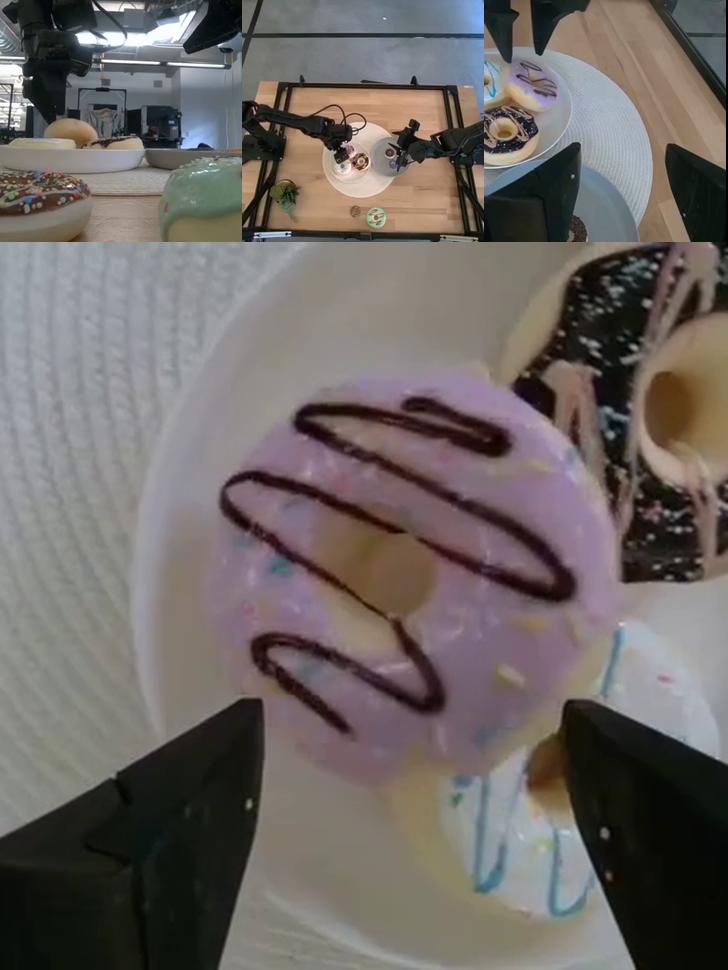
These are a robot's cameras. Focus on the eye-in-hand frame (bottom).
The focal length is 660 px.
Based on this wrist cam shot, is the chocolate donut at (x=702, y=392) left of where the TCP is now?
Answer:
no
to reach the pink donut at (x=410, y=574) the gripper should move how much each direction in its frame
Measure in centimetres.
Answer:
0.4 to the right, 2.2 up and 1.7 forward
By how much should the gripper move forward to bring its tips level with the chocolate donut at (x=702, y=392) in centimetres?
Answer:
5.9
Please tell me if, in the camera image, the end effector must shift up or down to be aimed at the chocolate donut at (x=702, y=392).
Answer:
up
